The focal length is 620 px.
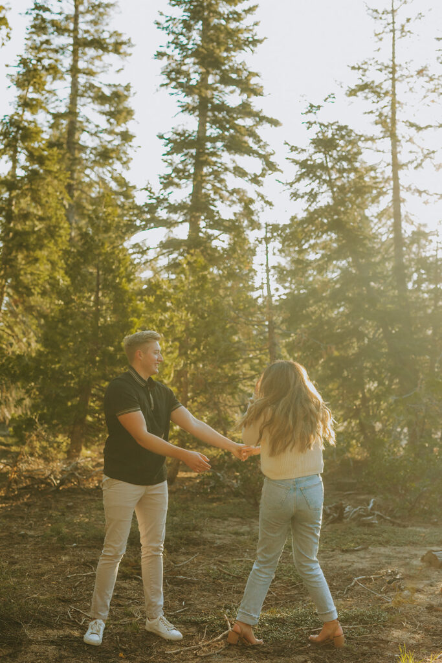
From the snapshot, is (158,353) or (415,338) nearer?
(158,353)

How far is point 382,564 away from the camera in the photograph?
23.3ft

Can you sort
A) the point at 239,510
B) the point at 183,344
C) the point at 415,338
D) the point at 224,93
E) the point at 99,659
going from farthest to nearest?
1. the point at 224,93
2. the point at 415,338
3. the point at 183,344
4. the point at 239,510
5. the point at 99,659

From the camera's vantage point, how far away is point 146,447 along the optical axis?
429 cm

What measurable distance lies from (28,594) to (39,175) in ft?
42.1

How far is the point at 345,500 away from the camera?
12.7 meters

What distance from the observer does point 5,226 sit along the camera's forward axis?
50.5 feet

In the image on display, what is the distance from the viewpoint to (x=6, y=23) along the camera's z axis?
7.88m

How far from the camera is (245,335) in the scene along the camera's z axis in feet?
44.8

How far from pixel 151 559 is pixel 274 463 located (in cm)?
119

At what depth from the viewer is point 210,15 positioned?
20203 mm

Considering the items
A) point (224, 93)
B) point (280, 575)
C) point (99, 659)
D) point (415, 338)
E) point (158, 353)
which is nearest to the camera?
point (99, 659)

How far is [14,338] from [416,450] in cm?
994

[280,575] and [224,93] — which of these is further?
[224,93]

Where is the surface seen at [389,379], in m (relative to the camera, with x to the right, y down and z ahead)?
(4.83, 1.36, 17.61)

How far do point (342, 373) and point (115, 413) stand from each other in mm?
14237

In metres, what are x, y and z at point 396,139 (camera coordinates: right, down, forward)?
(5.57, -6.09, 19.55)

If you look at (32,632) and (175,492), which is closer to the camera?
(32,632)

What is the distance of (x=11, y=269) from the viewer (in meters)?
15.4

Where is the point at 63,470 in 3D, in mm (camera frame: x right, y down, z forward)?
(-2940, 2585, 11461)

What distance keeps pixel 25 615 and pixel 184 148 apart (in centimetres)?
1723

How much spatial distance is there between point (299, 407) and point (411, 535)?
581 centimetres

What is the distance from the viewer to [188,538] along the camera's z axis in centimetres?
840
